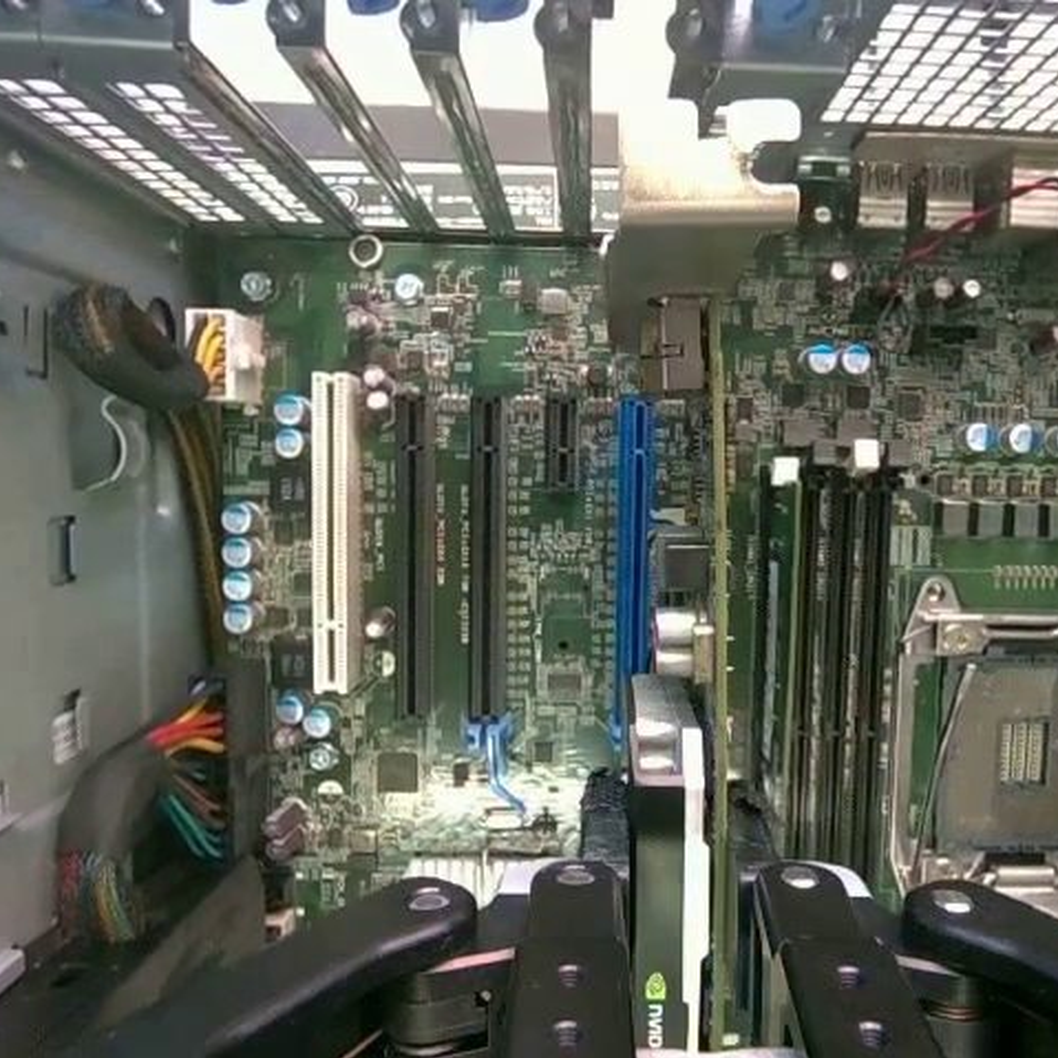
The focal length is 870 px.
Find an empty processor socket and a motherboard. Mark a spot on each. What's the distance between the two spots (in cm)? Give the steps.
Empty processor socket: at (1030, 754), depth: about 25.5 cm
Motherboard: at (1030, 330), depth: about 24.6 cm
Difference across the image: about 12.3 cm
Depth difference = 25.5 - 24.6 = 0.9 cm
Total distance = sqrt(difference across the image^2 + depth difference^2) = sqrt(12.3^2 + 0.9^2) = 12.3 cm
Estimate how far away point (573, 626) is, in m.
0.25
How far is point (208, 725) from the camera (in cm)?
21.9
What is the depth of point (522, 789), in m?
0.25
